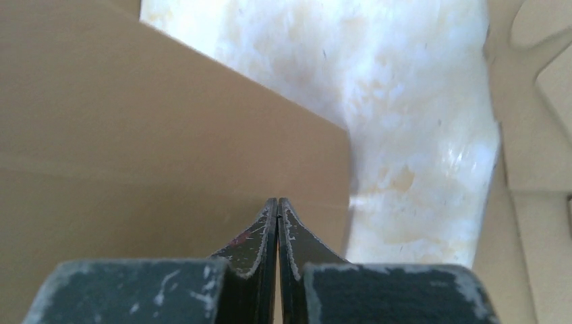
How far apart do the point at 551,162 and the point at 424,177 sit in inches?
2.75

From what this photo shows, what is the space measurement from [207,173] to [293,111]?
0.247 feet

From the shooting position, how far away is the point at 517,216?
6.41 inches

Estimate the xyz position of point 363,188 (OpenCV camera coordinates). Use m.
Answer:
(0.062, 0.020, 0.234)

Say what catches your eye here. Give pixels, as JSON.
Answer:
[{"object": "plain panel", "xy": [135, 135]}]

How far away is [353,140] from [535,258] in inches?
5.34

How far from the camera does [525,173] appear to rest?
0.153 meters

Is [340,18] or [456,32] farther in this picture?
[340,18]

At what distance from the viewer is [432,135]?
20.0 cm

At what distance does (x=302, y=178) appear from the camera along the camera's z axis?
18.7cm

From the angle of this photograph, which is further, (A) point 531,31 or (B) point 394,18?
(B) point 394,18

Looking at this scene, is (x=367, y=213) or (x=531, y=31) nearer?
(x=531, y=31)

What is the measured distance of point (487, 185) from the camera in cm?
18.0

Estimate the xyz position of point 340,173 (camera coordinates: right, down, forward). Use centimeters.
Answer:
(4.2, 0.7, 23.0)

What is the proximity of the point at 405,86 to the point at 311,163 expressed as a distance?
9.0cm

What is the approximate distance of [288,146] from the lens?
17.7 centimetres

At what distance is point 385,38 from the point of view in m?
0.219

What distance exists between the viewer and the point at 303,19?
0.266 meters
